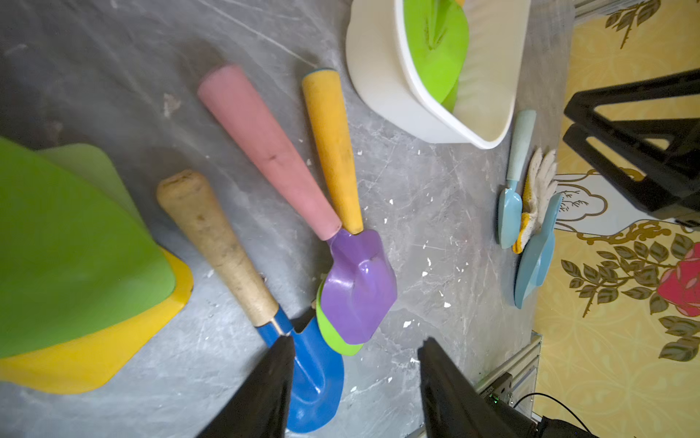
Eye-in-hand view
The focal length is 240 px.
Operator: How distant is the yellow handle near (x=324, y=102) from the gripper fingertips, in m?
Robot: It measures 0.129 m.
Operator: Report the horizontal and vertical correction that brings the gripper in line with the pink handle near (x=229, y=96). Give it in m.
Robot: Just 0.059 m left and 0.082 m up.
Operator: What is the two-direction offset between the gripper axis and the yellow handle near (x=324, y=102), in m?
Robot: The gripper should go 0.016 m left and 0.076 m up.
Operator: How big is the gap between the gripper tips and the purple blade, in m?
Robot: Close to 0.080 m.
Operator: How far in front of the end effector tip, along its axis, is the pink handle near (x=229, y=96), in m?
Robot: About 0.068 m along the axis.
